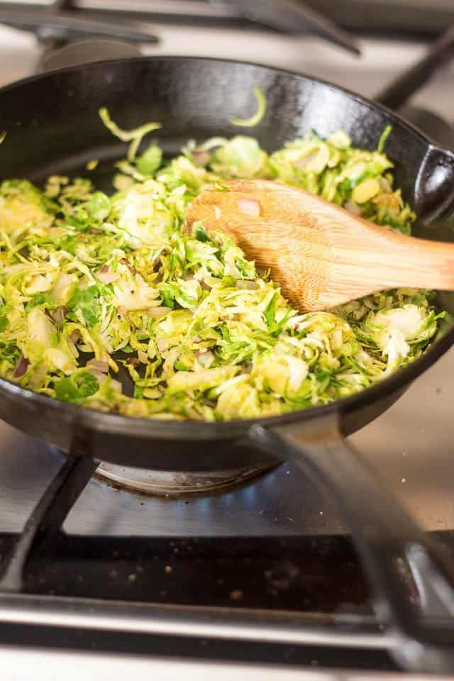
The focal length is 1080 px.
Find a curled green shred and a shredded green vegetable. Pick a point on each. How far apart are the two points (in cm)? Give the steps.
Curled green shred: pixel (128, 133), depth ≈ 71.0 cm
Shredded green vegetable: pixel (257, 113), depth ≈ 70.9 cm
Offset in the image plane ≈ 8.6 cm
Depth offset = 71.0 − 70.9 = 0.1 cm
Straight-line distance = √(offset in the image plane² + depth offset²) = √(8.6² + 0.1²) = 8.6 cm
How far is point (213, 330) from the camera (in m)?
0.599
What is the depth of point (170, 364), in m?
0.588
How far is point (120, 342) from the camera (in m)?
0.603
